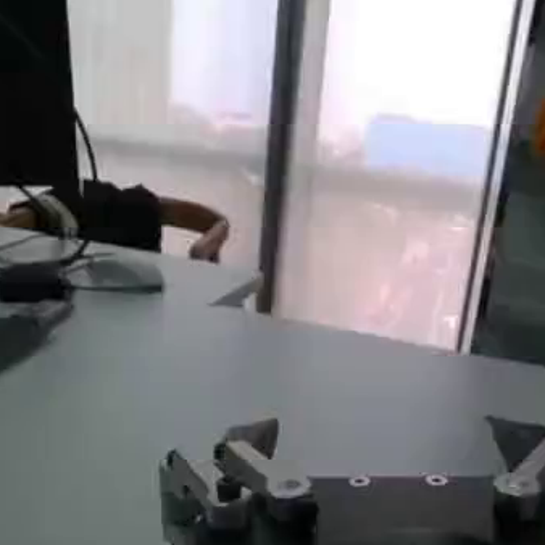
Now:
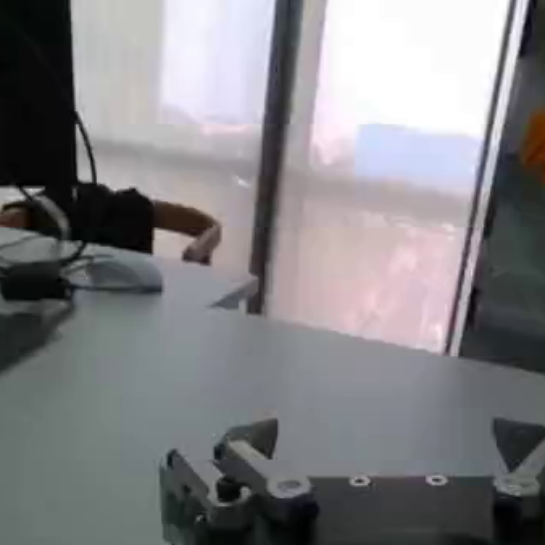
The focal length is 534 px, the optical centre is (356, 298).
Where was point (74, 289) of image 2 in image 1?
[74, 289]
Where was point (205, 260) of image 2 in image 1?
[212, 257]
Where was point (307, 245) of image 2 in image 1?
[316, 240]
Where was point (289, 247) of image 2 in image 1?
[298, 242]
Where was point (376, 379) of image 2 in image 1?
[383, 379]
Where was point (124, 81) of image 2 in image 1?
[129, 77]
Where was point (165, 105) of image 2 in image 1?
[175, 104]
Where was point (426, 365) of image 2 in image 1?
[434, 363]
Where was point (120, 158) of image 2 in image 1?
[128, 156]
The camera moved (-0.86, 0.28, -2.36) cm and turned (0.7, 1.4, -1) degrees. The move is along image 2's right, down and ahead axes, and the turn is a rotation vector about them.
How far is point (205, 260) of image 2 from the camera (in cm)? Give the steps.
Same point in image 1: (212, 257)
Lens distortion: small
Corrected for the turn = (212, 257) rotated by (-0.7, -1.4, 1) degrees = (199, 261)
Disparity in x = 199 - 205 = -6 px, too small to triangulate
Estimated depth: about 143.8 cm
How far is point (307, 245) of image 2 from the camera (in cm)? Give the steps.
Same point in image 1: (316, 240)
Lens distortion: small
Corrected for the turn = (316, 240) rotated by (-0.7, -1.4, 1) degrees = (304, 246)
Disparity in x = 304 - 307 = -3 px, too small to triangulate
Estimated depth: about 183.1 cm
